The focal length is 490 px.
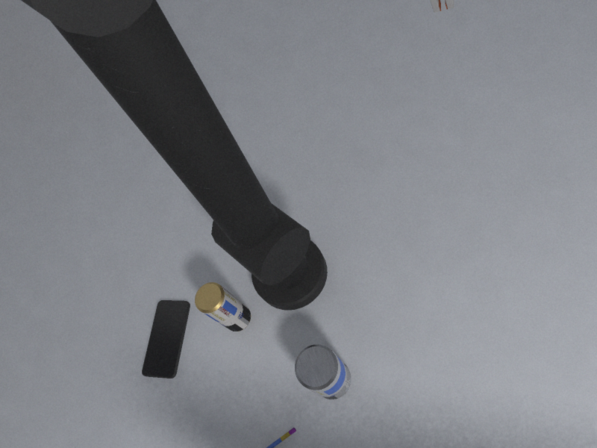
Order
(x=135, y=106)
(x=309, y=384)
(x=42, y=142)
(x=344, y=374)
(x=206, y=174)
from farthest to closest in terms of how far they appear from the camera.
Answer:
(x=42, y=142), (x=344, y=374), (x=309, y=384), (x=206, y=174), (x=135, y=106)

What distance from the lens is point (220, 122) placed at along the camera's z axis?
0.529m

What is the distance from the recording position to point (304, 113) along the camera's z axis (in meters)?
1.090

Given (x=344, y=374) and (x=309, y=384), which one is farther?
(x=344, y=374)

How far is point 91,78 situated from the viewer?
134.3 centimetres

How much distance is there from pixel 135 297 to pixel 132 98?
64.2cm

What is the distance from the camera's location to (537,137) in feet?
3.004

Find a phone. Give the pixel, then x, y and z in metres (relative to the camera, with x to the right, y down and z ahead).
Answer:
(166, 339), at (-0.251, 0.219, 0.928)

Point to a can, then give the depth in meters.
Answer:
[322, 372], 0.711 meters

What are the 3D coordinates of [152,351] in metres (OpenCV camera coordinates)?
(-0.277, 0.241, 0.925)

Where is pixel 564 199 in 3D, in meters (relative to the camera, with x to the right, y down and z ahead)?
(0.464, -0.042, 0.851)

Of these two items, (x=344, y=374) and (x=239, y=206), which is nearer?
(x=239, y=206)

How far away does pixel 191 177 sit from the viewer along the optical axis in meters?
0.553

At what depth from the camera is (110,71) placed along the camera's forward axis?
1.350 ft

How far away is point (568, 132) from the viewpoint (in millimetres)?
903

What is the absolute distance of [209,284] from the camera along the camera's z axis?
811 mm

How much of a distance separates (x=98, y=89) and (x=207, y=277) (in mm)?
681

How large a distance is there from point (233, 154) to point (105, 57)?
0.195m

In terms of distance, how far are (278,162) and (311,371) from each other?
0.487 meters
